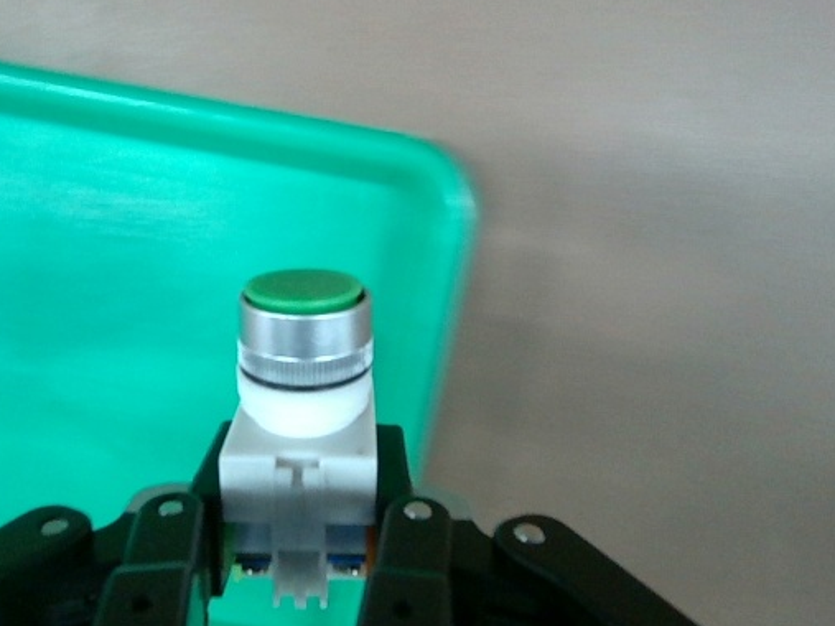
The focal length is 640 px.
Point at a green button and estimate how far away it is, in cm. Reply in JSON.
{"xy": [302, 294], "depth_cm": 12.9}
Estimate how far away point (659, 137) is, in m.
0.253
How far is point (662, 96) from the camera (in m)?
0.250
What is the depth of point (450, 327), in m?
0.269
